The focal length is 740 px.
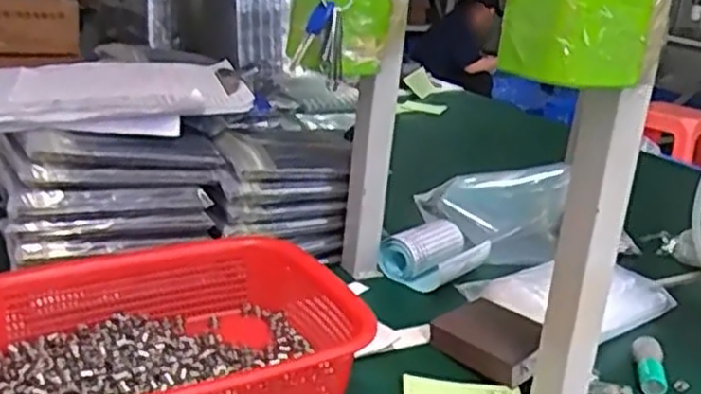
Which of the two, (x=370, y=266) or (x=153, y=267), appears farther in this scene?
(x=370, y=266)

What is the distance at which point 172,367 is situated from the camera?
1.847ft

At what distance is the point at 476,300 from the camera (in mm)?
734

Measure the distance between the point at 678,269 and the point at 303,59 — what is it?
1.906ft

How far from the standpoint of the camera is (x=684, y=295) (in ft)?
2.936

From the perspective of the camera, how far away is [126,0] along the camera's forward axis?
2398mm

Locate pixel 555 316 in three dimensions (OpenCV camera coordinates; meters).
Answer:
(0.156, 0.091, 0.572)

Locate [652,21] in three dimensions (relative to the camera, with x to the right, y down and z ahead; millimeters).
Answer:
(188, -110, 462)

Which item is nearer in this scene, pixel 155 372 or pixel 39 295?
pixel 155 372

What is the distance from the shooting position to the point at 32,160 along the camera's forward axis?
67.5 cm

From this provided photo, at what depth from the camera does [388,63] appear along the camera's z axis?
29.21 inches

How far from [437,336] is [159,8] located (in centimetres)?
175.7

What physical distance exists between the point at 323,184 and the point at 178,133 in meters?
0.165

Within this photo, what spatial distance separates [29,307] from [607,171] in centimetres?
46.2

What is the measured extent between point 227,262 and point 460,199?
16.48 inches

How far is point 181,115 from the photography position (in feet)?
2.456

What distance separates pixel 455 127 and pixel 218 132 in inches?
43.73

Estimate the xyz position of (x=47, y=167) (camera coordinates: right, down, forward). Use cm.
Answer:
(-28.0, -2.8, 68.1)

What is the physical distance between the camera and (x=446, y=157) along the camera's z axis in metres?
1.842

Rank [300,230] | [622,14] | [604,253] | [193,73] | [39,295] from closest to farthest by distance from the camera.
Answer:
[622,14] → [604,253] → [39,295] → [300,230] → [193,73]

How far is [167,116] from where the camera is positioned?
743mm

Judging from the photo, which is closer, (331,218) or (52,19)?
(331,218)

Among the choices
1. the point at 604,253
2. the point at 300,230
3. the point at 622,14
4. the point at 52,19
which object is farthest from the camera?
the point at 52,19
